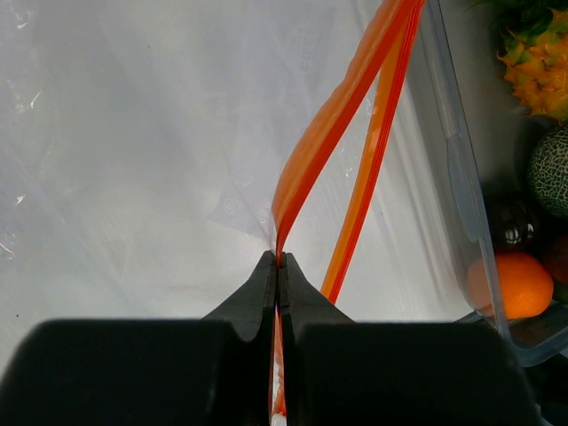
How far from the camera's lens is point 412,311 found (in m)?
0.397

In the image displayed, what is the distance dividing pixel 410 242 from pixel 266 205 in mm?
166

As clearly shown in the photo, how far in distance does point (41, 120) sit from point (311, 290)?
0.857ft

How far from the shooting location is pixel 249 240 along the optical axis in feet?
1.058

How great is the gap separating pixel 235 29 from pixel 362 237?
22.3cm

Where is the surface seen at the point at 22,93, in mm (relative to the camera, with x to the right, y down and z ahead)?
(-190, -89, 247)

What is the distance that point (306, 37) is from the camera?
293 mm

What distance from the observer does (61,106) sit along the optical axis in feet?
0.839

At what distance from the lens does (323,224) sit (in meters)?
0.340

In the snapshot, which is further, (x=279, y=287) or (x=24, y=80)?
(x=24, y=80)

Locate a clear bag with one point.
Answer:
[222,177]

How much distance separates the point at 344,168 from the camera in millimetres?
332

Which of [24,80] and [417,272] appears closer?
[24,80]

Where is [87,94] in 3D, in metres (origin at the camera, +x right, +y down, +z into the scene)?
(-0.149, -0.092, 0.259)

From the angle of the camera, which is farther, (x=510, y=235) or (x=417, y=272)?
(x=417, y=272)

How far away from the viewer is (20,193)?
26.2 centimetres

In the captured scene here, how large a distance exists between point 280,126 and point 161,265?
0.162 meters

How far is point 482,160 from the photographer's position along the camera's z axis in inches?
14.67
